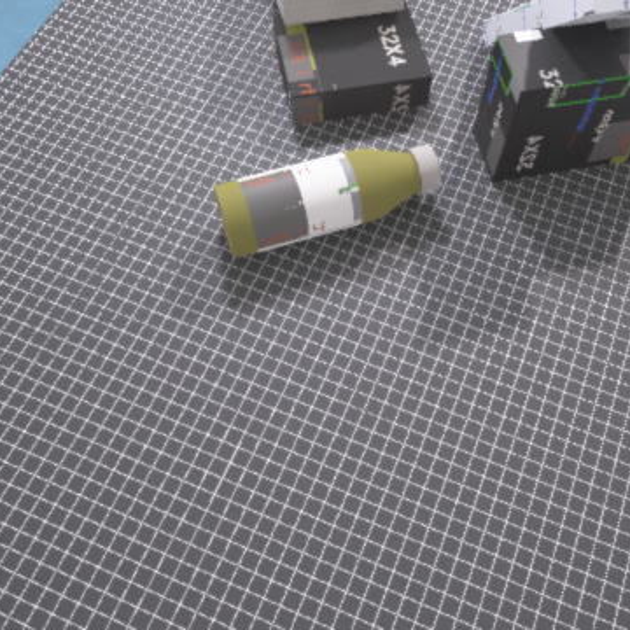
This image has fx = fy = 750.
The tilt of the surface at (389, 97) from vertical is 0°.
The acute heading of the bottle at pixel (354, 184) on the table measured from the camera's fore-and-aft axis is 74°.
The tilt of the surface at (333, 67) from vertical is 90°.
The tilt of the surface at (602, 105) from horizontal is 90°.
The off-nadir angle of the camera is 27°.
